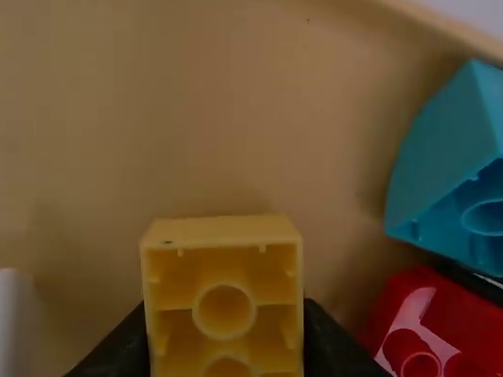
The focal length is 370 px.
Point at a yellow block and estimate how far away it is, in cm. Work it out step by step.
Pixel: (224, 231)
Edge pixels: (145, 314), (302, 311)
Span in pixels = √((302 − 145)² + (314 − 311)²) = 157 px
Actual span ≈ 3.2 cm
Depth = focal length × actual span / span in pixels = 370 × 3.2 / 157 = 7.5 cm
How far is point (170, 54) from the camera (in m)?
0.089
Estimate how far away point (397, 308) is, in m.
0.091
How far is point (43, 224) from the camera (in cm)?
9.6
